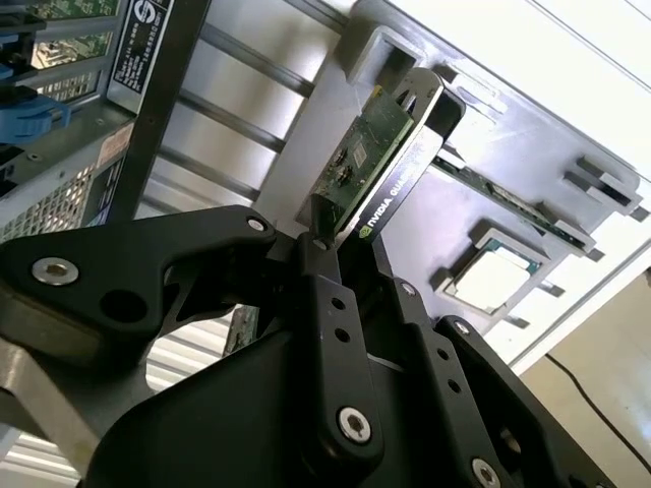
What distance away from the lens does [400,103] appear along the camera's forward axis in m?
0.137

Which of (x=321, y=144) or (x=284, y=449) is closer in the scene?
(x=284, y=449)

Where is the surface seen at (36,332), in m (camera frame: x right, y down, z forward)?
(-0.043, 0.014, 0.060)

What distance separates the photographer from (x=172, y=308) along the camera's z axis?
0.092 m

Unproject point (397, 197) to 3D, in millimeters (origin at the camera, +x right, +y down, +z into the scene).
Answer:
(24, -15, 134)

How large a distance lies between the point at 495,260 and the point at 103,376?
10.36 inches

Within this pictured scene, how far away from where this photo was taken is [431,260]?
29.4 centimetres

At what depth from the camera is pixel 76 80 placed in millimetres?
187

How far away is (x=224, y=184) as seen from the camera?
272 millimetres

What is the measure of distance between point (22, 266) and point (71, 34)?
144 millimetres

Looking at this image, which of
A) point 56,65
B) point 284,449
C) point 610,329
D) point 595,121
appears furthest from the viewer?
point 610,329

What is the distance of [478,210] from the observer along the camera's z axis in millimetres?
274

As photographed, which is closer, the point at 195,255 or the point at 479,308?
the point at 195,255

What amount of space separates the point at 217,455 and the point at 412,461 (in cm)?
3.4

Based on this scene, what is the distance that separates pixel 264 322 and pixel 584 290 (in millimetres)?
305

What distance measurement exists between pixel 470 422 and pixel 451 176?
18.1 cm

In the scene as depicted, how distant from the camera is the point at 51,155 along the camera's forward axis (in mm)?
156

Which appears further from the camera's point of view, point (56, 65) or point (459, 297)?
point (459, 297)

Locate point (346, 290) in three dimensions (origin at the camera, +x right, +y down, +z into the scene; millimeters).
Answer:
(5, 12, 100)

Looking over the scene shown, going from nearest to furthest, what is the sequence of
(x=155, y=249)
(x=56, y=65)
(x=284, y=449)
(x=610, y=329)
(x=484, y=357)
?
(x=284, y=449) → (x=155, y=249) → (x=484, y=357) → (x=56, y=65) → (x=610, y=329)

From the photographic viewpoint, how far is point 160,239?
85 millimetres

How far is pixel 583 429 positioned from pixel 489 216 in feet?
6.988

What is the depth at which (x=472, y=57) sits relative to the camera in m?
0.226
